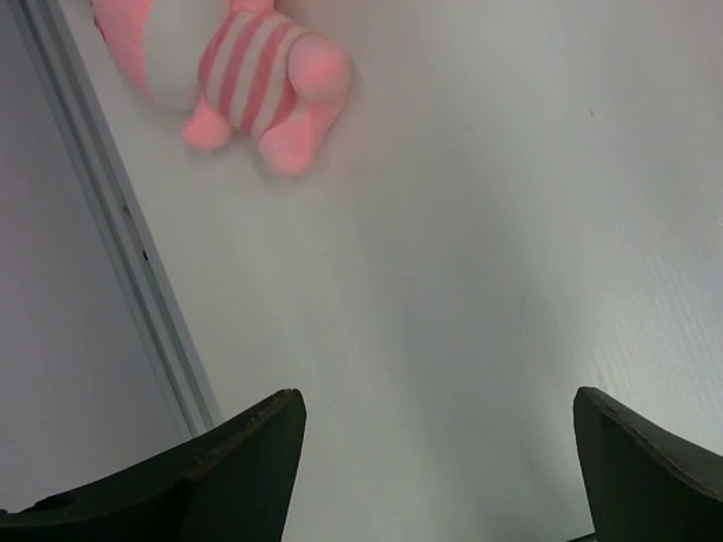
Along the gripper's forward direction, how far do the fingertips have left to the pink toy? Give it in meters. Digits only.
0.269
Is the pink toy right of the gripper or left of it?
left
